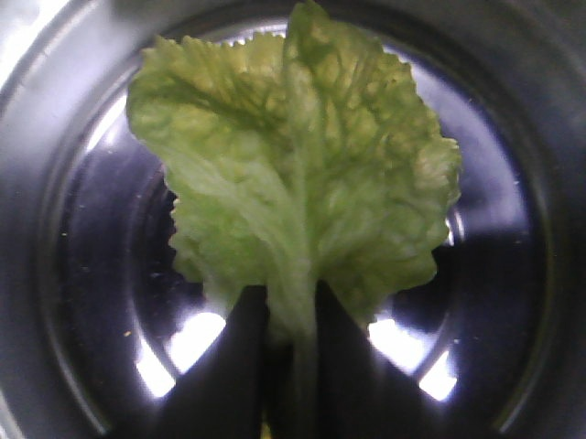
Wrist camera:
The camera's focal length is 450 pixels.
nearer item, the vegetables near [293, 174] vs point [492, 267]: The vegetables near [293, 174].
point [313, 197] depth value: 4 in.
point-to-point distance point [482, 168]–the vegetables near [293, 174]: 3 in.
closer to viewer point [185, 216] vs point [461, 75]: Point [185, 216].
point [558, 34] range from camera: 5 in.
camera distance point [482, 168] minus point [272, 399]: 2 in.
